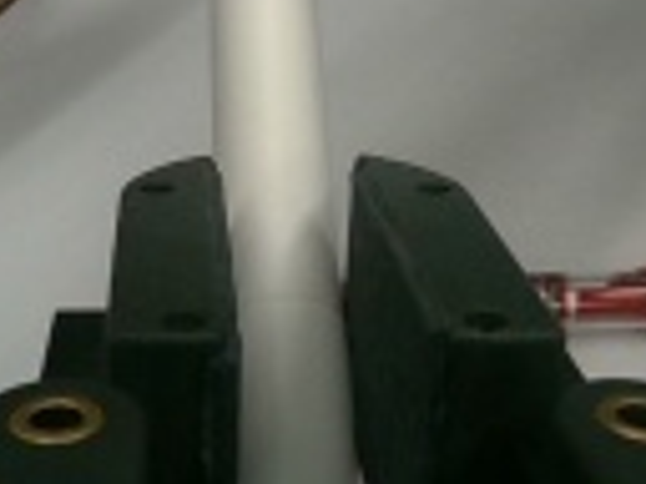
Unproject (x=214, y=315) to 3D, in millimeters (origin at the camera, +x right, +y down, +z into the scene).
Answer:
(-8, 5, 77)

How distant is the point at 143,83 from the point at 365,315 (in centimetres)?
16.8

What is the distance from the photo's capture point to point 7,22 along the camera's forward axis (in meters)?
0.259

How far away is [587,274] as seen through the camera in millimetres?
226

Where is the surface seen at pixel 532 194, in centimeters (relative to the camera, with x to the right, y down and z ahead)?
(4.4, -1.0, 24.1)

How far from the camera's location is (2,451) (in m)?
0.066

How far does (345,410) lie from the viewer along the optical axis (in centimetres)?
9.6

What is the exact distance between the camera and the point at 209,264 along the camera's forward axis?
83 mm

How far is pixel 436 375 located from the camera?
7.6 centimetres

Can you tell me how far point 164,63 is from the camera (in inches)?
10.05

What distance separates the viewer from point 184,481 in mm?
75

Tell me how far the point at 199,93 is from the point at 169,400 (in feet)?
0.597

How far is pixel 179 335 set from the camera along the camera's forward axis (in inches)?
2.92

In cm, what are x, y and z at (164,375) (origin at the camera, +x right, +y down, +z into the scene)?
(-1.1, 0.9, 7.4)

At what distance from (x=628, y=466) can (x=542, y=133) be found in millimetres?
194
